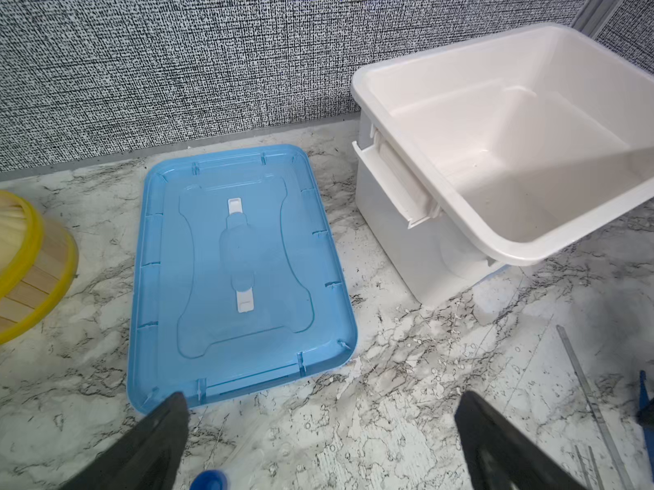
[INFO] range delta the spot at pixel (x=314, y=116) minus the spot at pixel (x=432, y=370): 232 mm.
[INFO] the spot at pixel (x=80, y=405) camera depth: 270 mm.
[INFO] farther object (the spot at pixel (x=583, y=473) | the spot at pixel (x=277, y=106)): The spot at pixel (x=277, y=106).
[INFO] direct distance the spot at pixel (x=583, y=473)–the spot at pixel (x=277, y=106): 614 mm.
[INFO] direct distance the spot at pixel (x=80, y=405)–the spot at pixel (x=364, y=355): 300 mm.
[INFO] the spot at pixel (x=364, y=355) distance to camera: 313 mm.
